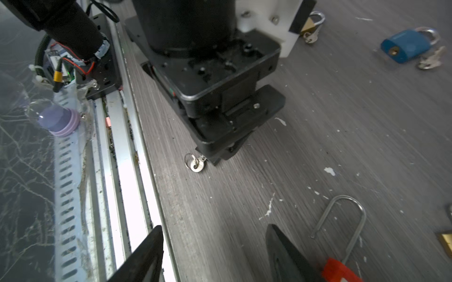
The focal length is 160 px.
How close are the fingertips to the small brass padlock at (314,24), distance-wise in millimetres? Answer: 316 millimeters.
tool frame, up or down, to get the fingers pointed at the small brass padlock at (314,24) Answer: Up.
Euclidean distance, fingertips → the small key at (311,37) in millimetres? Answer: 290 millimeters.
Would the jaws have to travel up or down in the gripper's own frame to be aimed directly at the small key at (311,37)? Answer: Up.
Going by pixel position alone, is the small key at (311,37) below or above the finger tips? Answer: Above.
